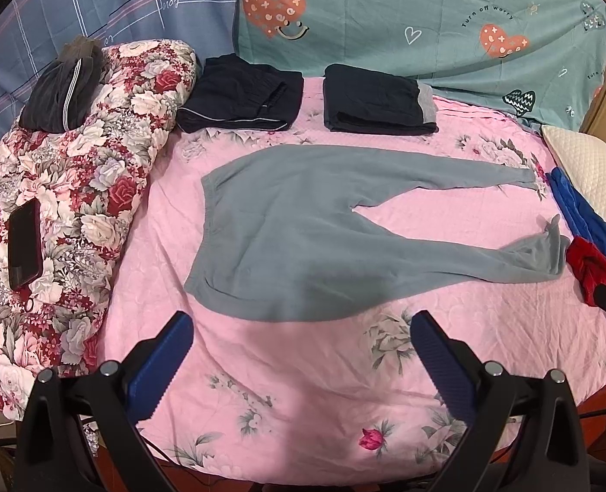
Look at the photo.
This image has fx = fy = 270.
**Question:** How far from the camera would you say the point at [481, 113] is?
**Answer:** 54.3 cm.

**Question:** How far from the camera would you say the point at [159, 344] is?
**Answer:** 8.0 cm.

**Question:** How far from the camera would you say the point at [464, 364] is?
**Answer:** 6.9 cm.

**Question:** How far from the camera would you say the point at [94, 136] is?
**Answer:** 32.7 cm.

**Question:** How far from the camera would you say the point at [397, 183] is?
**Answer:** 42.8 cm.

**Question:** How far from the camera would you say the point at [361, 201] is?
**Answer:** 40.7 cm.

